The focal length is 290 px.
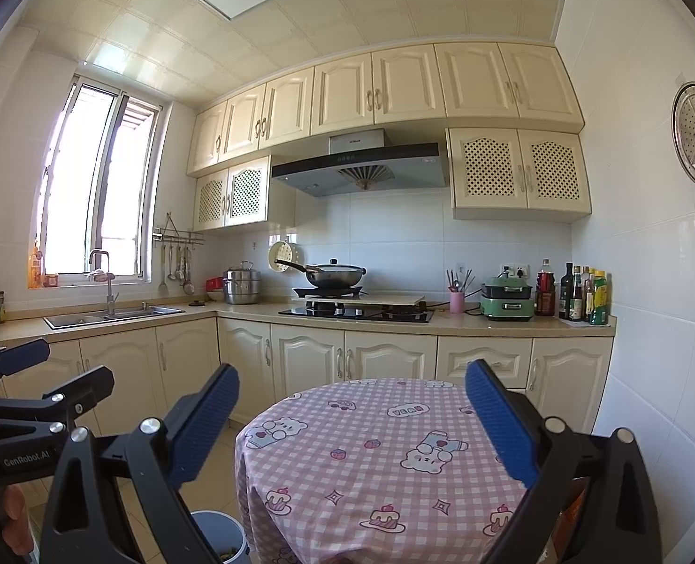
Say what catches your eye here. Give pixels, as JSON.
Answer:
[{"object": "bin", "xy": [222, 538]}]

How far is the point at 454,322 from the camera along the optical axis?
1.220 m

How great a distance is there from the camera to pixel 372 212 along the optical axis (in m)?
1.837

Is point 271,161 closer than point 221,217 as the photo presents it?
Yes

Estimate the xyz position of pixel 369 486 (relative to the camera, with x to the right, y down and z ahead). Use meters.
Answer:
(0.031, 0.295, 0.339)

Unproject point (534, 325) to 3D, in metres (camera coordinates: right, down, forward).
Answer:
(0.795, 0.185, 1.037)

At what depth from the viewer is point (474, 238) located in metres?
1.600

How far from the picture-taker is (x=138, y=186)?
65.69 inches

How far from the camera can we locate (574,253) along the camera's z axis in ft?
4.338

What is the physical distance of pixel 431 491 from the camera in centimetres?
31.6

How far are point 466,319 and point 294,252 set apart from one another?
1258 millimetres

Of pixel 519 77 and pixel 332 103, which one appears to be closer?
pixel 519 77

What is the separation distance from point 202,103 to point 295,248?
58.37 inches

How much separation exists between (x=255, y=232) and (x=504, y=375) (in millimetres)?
1951

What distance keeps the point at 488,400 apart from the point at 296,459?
16.71 inches

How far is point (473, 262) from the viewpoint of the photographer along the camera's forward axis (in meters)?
1.602

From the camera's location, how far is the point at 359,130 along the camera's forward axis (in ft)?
4.681

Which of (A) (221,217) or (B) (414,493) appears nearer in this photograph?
(B) (414,493)
